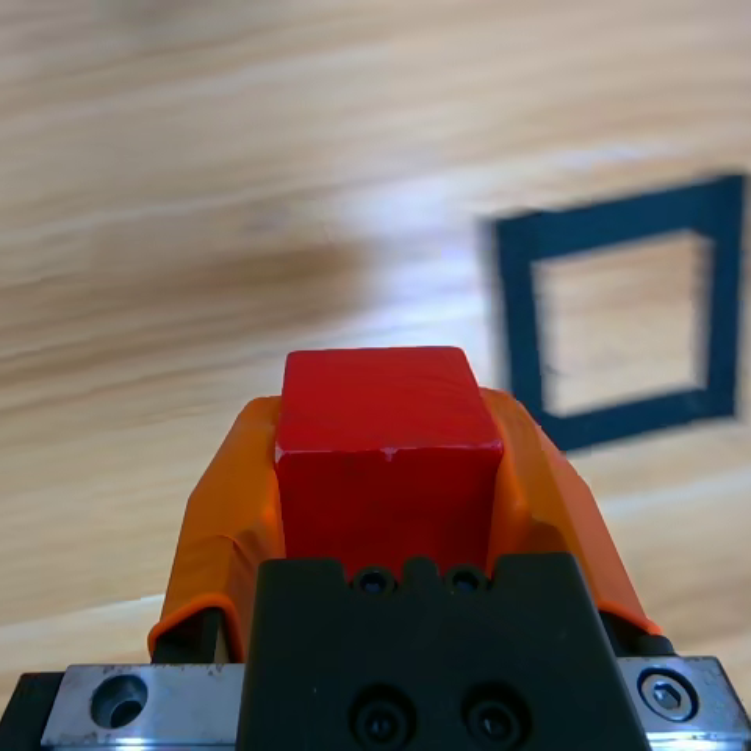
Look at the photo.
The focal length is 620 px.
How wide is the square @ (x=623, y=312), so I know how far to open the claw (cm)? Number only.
9.4
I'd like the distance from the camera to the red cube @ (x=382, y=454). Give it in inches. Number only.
4.2
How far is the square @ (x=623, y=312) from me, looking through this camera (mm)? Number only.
237
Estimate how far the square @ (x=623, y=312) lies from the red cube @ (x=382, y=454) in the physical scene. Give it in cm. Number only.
17.0
